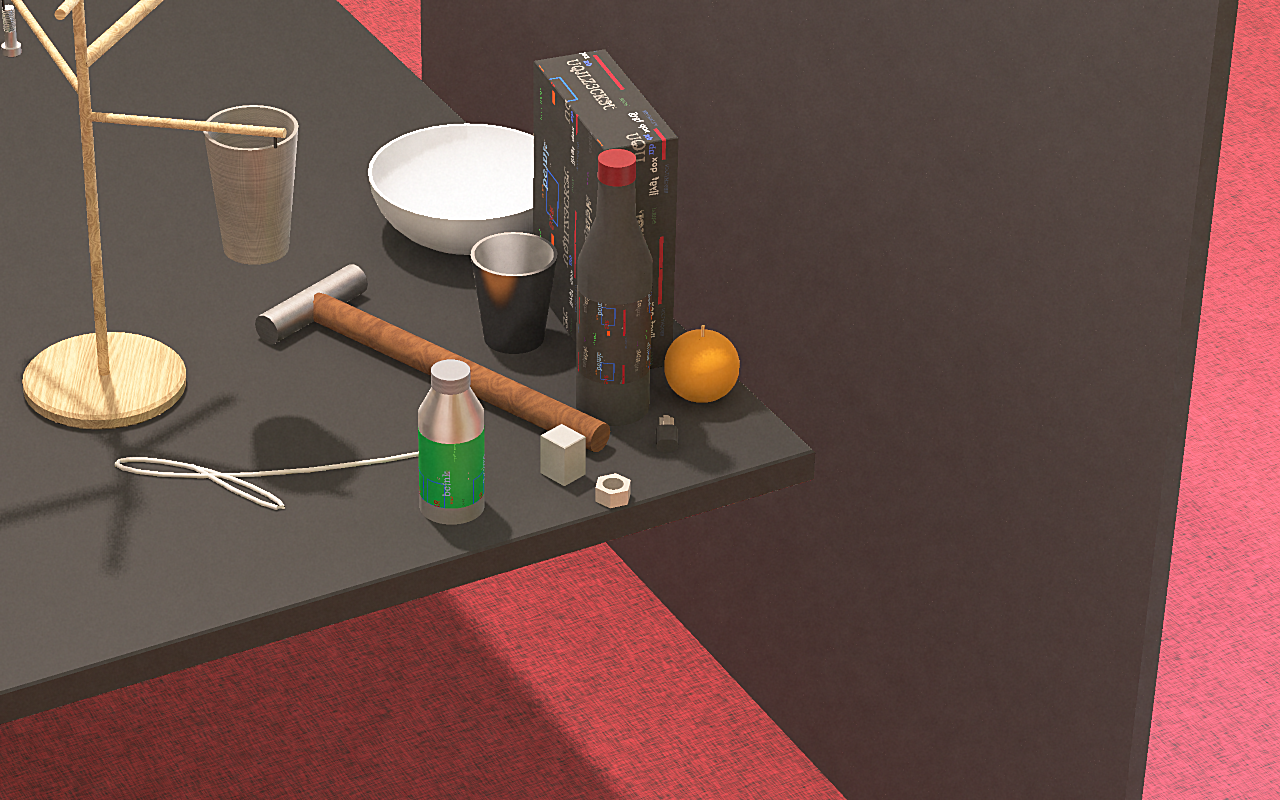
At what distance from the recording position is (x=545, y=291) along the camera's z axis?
2.998 meters

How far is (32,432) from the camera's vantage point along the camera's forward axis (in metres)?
2.910

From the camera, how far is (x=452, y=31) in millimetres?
4226

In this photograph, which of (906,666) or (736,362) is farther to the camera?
(906,666)

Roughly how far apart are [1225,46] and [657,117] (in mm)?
459

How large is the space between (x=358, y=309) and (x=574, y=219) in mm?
203

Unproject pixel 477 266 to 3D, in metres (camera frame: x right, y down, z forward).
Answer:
(-0.134, -0.110, 2.984)

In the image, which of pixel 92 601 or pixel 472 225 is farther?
pixel 472 225

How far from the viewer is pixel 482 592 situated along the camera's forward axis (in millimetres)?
4118

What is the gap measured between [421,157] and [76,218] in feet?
1.015

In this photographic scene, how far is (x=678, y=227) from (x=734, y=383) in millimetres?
892

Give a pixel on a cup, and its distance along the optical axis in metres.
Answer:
(253, 183), 2.807 metres

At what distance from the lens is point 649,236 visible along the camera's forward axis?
293.7cm

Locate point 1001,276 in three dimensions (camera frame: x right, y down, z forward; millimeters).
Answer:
(327, -112, 3273)

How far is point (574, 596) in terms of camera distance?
4115mm

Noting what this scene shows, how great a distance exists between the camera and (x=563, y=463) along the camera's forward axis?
9.345ft

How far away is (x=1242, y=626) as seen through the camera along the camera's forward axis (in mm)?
4092

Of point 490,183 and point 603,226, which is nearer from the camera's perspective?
point 603,226
